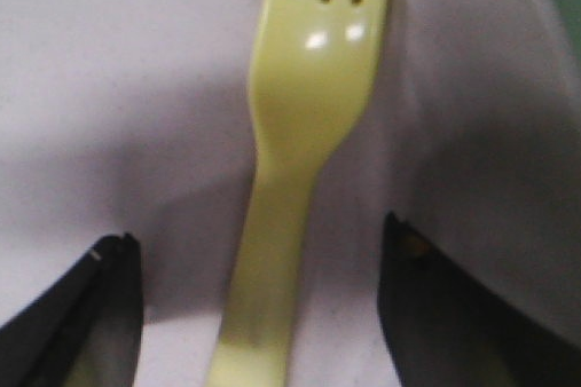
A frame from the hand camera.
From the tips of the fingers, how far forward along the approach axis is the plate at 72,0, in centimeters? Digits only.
3.0
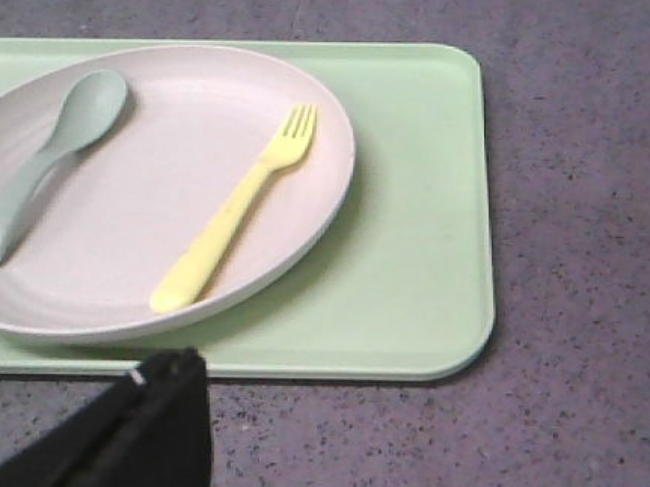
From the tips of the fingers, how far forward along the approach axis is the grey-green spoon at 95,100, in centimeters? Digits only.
34.7
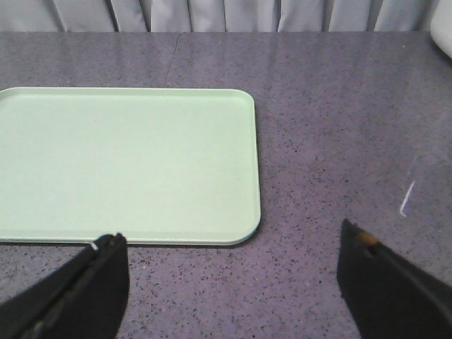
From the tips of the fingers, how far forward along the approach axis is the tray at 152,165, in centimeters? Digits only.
27.9
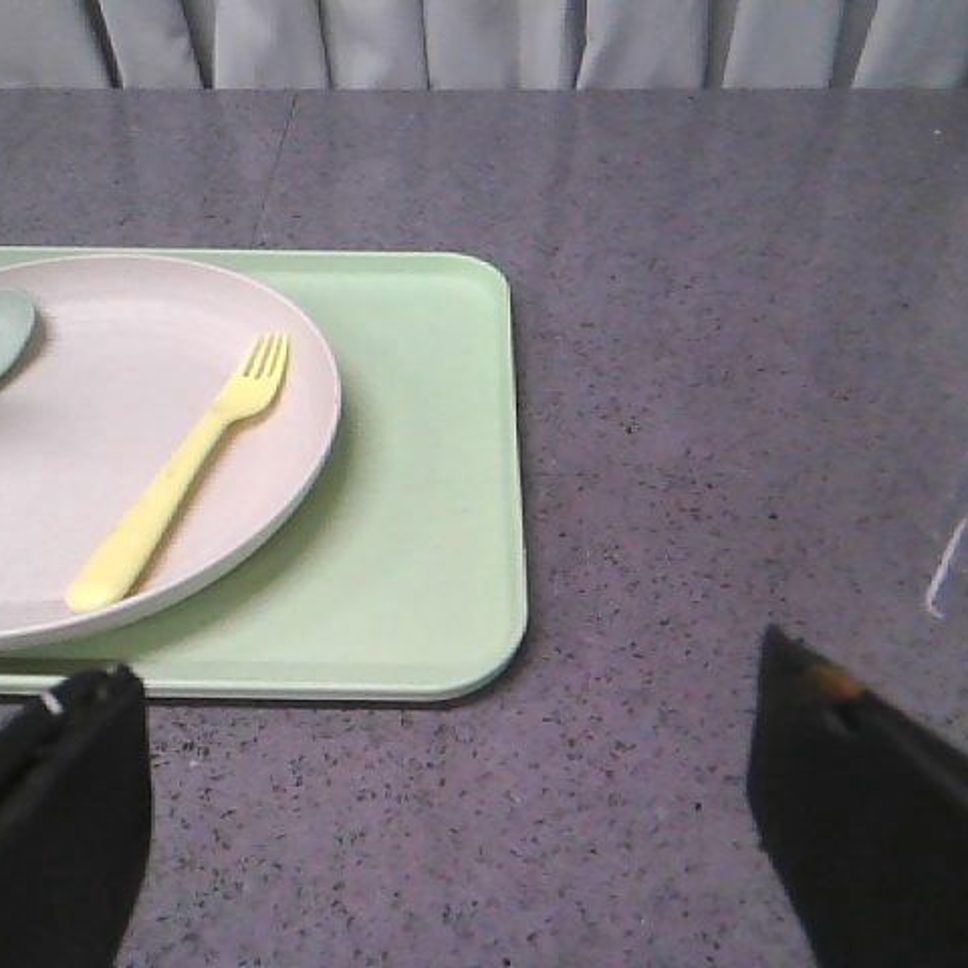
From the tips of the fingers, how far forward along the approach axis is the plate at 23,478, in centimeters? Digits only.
27.6
